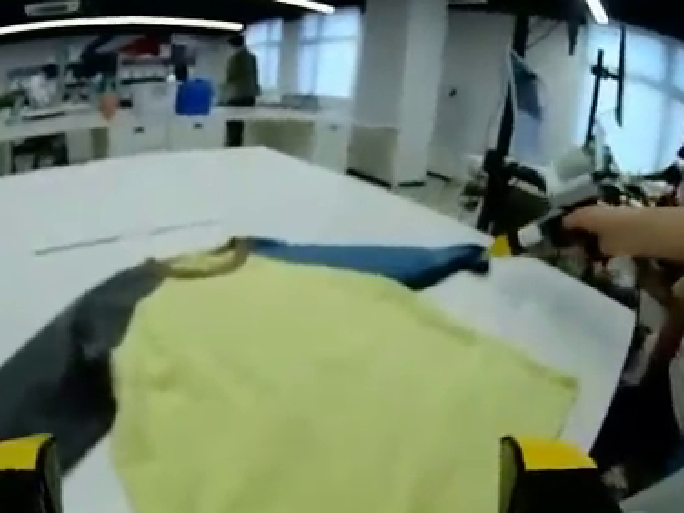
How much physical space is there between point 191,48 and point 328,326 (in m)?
5.954

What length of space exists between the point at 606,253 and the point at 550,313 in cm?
11.7

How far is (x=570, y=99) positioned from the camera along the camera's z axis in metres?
3.529

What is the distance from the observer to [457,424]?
0.271m

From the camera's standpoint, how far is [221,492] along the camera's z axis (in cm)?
18.7

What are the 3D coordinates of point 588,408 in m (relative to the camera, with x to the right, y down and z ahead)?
(0.249, 0.139, 0.301)

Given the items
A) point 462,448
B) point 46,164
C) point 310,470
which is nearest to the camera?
point 310,470

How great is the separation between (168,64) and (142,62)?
38.6 centimetres

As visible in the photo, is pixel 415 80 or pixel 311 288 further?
pixel 415 80

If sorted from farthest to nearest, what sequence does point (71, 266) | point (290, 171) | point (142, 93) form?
point (142, 93) > point (290, 171) > point (71, 266)

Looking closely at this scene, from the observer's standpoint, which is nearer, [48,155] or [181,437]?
[181,437]

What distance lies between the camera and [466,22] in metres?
4.141

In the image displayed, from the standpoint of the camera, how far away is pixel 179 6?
15.161 ft

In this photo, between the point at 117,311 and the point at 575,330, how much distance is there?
0.545m

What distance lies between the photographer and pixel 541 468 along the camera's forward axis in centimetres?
7.9

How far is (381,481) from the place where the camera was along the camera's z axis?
21.6cm

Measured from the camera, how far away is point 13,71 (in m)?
3.521

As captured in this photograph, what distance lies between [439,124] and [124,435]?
5.116 metres

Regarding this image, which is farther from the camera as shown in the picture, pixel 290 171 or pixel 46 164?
pixel 46 164

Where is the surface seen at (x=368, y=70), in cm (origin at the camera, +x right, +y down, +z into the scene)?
(38.7, -224.3, 428.6)

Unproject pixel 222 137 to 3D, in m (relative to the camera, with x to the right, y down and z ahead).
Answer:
(-0.837, -0.877, 2.614)

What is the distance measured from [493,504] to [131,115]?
9.083 feet

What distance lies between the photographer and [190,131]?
95.90 inches
